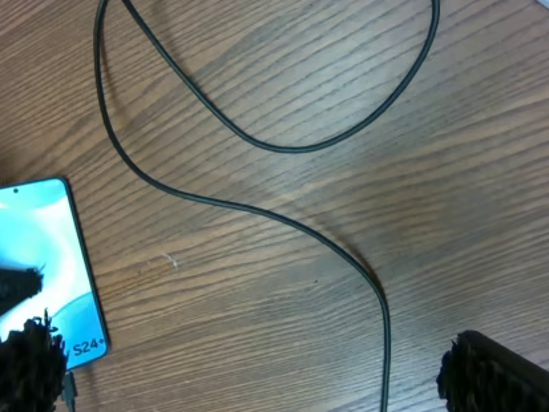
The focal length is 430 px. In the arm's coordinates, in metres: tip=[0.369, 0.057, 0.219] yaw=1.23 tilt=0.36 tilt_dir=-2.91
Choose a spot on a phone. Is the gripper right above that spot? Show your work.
Phone: at (20, 217)
Going straight down, the gripper lands at: (328, 204)
Error right in the image ≈ -0.252 m
Error up in the image ≈ -0.019 m
Image right, in the arm's axes = (cos(yaw), sin(yaw)) = (cos(1.23), sin(1.23)) = (0.334, 0.942)
Image up, in the arm's axes = (-sin(yaw), cos(yaw)) = (-0.942, 0.334)
Move = error right × image right + error up × image up = -0.252 × (0.334, 0.942) + (-0.019) × (-0.942, 0.334) = (-0.066, -0.244) m
Target = tip + move = (0.369, 0.057) + (-0.066, -0.244) = (0.303, -0.187) m
Distance to move = √((-0.066)² + (-0.244)²) = 0.253 m
Lined up (within 0.02 m)? 0.253 ≥ 0.02, so no
